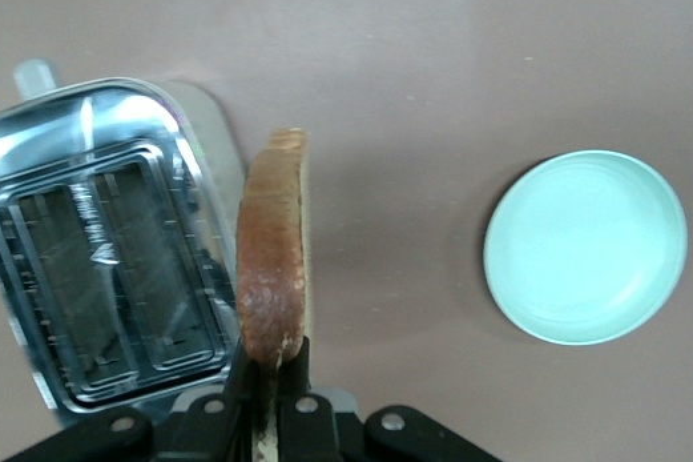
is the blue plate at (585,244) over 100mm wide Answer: yes
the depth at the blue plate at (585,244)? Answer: Roughly 20.6in from the viewpoint.
